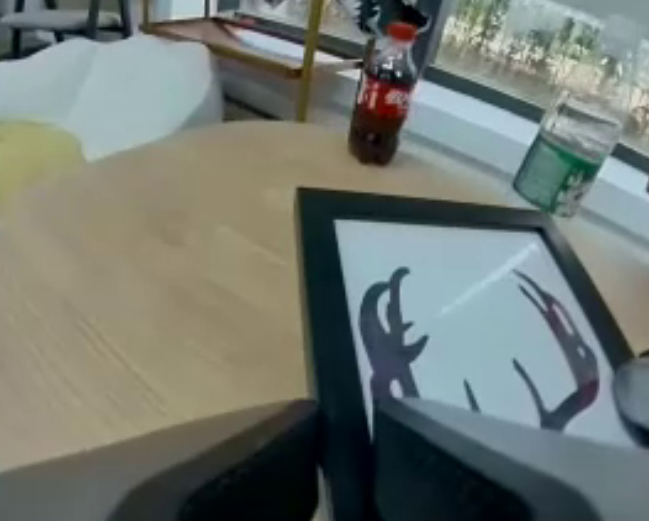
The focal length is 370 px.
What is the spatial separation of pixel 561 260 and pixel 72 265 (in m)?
0.316

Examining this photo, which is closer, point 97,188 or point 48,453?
point 48,453

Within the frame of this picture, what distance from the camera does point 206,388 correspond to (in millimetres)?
210

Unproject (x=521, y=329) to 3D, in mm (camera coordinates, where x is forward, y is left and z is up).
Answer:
(145, -82, -30)

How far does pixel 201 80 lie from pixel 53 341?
0.653 m

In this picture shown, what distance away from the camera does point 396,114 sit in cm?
41.0

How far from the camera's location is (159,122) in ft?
2.136

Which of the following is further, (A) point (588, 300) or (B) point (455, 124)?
(B) point (455, 124)

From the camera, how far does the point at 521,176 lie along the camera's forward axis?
317 millimetres

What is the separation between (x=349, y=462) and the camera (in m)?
0.111

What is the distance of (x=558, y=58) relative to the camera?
986 mm

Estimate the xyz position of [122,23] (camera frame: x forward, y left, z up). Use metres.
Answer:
(1.123, 0.771, 0.863)

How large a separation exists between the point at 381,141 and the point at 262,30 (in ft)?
3.468

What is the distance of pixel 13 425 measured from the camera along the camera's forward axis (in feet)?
0.534

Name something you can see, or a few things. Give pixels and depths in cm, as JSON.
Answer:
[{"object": "rail", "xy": [334, 314], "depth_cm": 13.4}, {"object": "cola bottle", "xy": [378, 95], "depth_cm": 39.6}]

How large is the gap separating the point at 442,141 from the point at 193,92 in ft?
2.302

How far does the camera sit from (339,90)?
1.082 metres
